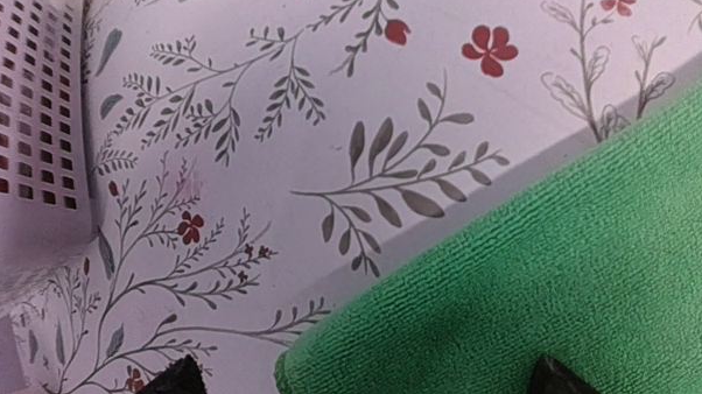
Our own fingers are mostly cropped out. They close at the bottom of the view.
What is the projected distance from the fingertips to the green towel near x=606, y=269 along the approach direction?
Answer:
Estimated 0.006 meters.
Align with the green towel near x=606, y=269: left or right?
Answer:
For the green towel near x=606, y=269, it's right.
